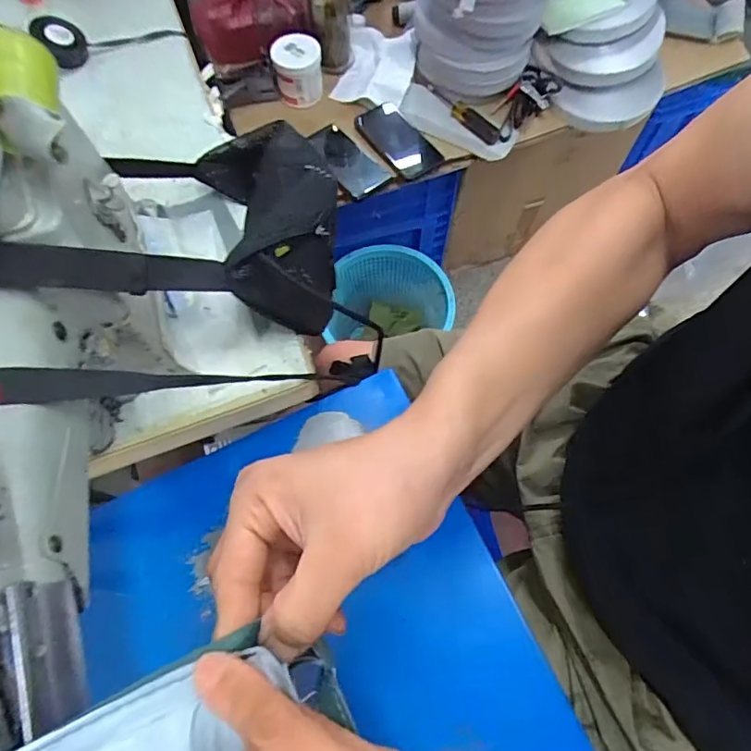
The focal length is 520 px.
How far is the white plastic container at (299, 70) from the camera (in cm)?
89.7
